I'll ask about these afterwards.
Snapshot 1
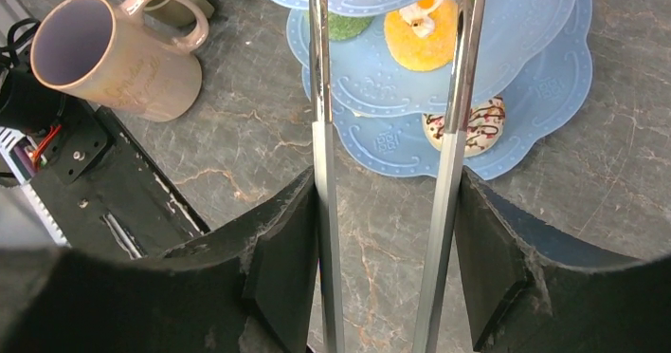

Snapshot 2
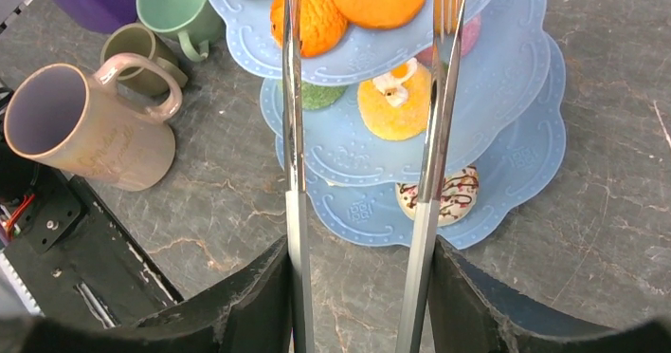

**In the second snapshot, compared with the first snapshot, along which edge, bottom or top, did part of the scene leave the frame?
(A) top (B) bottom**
B

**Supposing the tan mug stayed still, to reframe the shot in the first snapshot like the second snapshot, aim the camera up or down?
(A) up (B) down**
A

